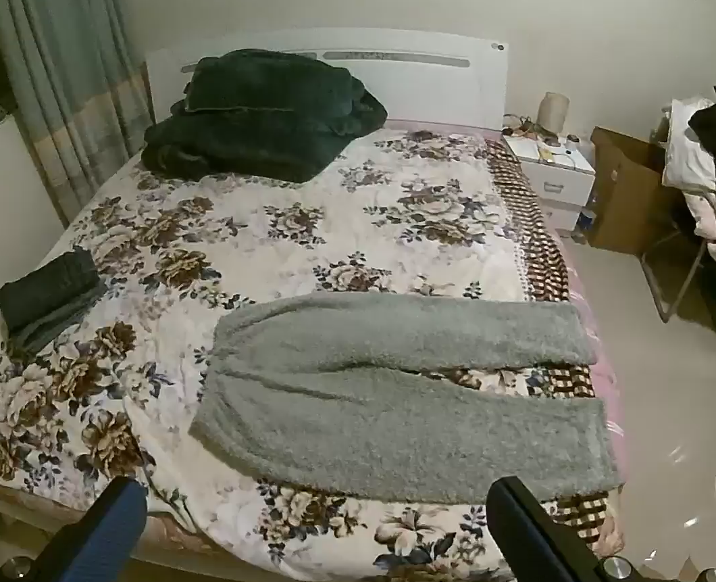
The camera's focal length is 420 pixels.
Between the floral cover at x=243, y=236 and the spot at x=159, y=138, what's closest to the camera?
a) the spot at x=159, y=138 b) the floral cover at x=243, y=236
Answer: b
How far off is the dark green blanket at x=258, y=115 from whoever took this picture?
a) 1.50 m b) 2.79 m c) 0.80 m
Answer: a
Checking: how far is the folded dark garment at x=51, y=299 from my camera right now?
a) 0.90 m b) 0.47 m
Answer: a
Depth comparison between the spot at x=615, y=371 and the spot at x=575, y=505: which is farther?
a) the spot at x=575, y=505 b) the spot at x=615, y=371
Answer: b
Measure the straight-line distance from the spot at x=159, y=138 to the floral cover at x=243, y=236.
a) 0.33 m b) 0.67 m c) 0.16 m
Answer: b
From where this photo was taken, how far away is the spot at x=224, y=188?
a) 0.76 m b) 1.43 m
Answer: b
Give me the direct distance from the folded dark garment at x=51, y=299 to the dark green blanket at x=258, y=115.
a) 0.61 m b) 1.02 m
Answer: b
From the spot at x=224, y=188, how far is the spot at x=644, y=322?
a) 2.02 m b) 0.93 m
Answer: a
